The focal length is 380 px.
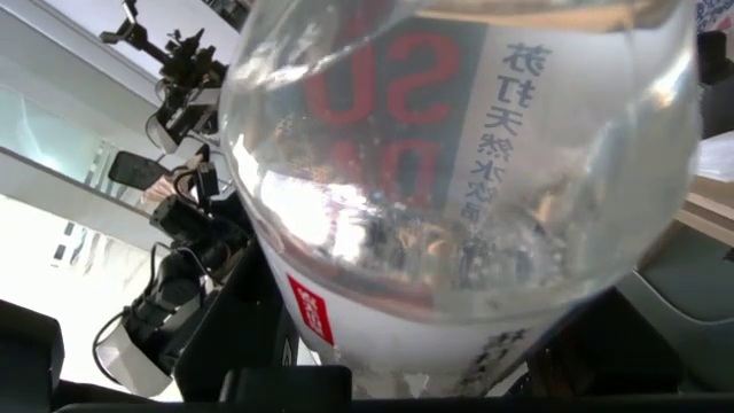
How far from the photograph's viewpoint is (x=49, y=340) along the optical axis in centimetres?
21.6

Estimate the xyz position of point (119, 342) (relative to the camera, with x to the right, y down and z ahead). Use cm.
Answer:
(-36.6, 21.2, 55.8)

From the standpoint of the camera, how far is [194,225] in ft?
1.804

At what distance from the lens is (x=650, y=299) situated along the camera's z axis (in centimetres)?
99.1

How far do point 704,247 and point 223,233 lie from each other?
1188 millimetres

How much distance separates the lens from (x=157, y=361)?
0.572 metres

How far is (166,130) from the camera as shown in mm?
1402

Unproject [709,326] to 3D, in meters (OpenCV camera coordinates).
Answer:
(0.851, 0.302, 0.888)

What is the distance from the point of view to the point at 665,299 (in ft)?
3.177

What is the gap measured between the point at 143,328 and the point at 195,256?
14.3 centimetres

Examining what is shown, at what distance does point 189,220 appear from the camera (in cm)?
54.7

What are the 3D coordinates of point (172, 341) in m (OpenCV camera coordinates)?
(-0.289, 0.212, 0.565)

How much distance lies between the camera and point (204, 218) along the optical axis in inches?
22.19

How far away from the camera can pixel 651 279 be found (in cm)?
100.9
